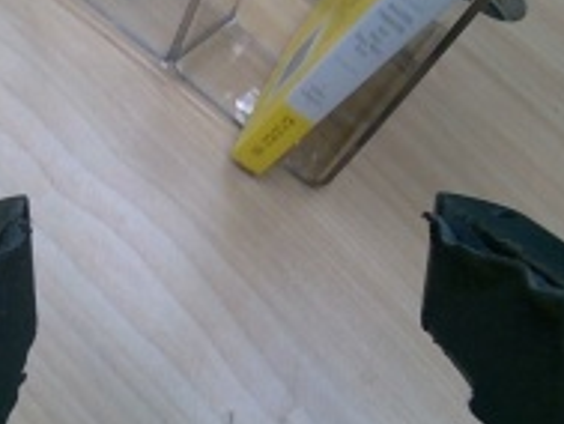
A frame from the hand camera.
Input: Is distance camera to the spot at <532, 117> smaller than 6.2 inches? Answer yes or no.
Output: No
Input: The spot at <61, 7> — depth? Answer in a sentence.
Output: The spot at <61, 7> appears at a camera distance of 10.3 inches.
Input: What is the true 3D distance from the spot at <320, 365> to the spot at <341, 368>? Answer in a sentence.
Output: The spot at <320, 365> and the spot at <341, 368> sit about 0.3 inches from each other.
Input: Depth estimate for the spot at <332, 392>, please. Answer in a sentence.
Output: The spot at <332, 392> sits 8.8 inches from the camera.
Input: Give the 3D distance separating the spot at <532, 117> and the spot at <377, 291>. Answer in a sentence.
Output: The Euclidean distance from the spot at <532, 117> to the spot at <377, 291> measures 5.9 inches.
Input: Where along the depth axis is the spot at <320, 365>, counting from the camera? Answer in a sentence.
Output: Relative to the camera, the spot at <320, 365> sits at a depth of 8.9 inches.
